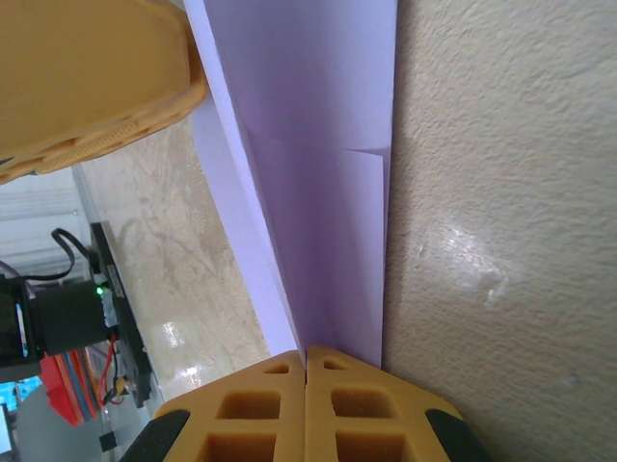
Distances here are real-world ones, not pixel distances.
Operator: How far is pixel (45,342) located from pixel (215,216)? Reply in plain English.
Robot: They're about 28.6 cm apart.
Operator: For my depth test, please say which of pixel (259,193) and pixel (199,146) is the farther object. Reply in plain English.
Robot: Pixel (199,146) is farther.
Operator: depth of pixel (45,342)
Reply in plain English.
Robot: 32.8 cm from the camera.
